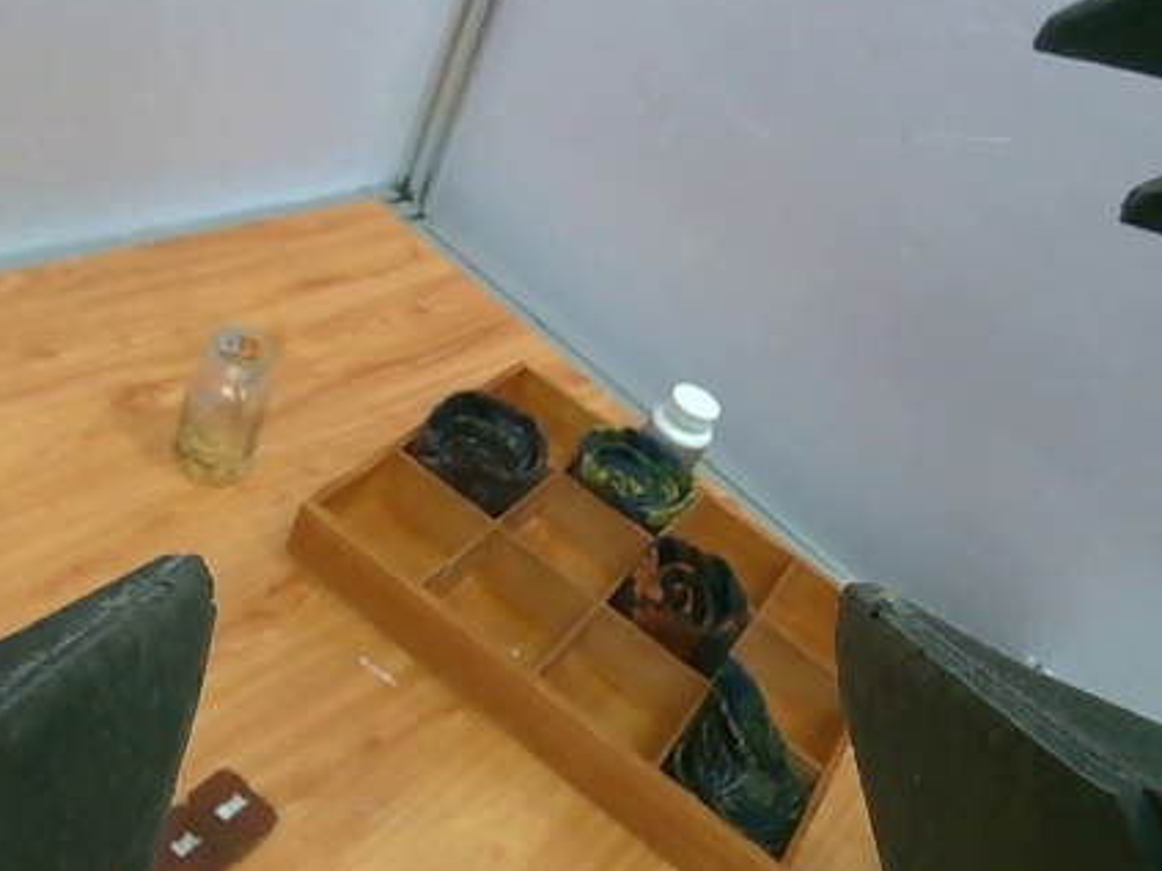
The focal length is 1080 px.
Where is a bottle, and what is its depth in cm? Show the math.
Position in the image: (685, 419)
Edge pixels: (668, 444), (710, 394)
Apparent size = sqrt((710 - 668)**2 + (444 - 394)**2) = 65 px
Actual size ~ 5.1 cm
Distance = focal length * actual size / apparent size = 1080 * 5.1 / 65 = 84.7 cm
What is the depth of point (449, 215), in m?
1.111
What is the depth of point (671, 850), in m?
0.601
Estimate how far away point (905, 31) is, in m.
0.789
